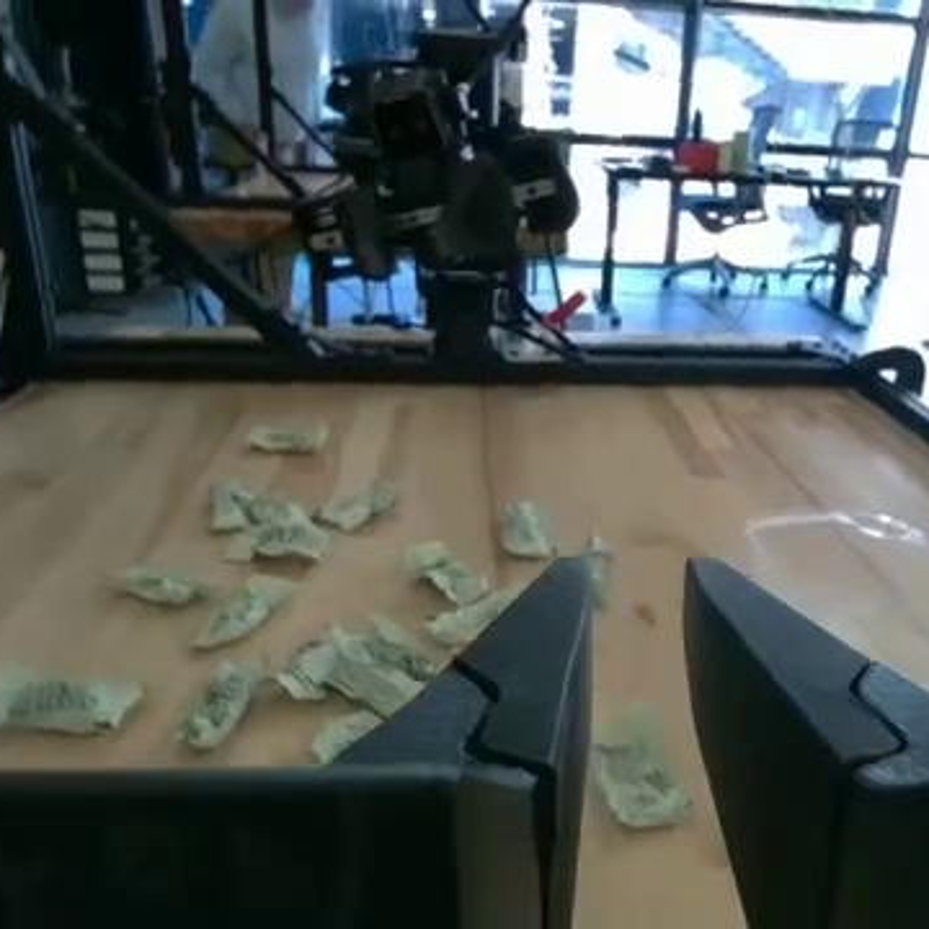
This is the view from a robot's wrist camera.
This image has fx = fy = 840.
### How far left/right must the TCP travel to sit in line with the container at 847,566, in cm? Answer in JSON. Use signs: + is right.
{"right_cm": 14.4}

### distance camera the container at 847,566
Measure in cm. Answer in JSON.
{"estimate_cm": 47.7}

